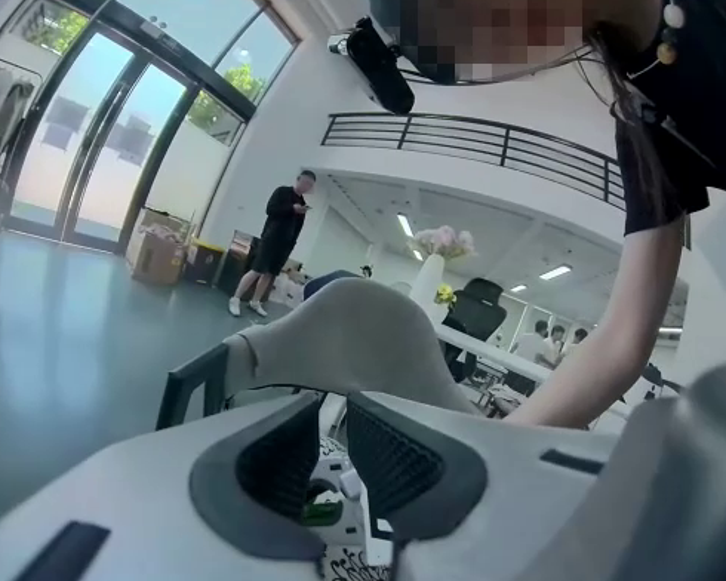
[request] how far is the surface at (228,375) from the surface at (317,178) in real life
In m, please.
[reply] 4.28 m
[request] If you measured straight from the surface at (188,217) to the surface at (387,145) with a ruler, what would you get? In m, please.
[reply] 3.04 m
[request] how far is it the surface at (294,279) to the surface at (209,178)
In m, please.
[reply] 2.04 m
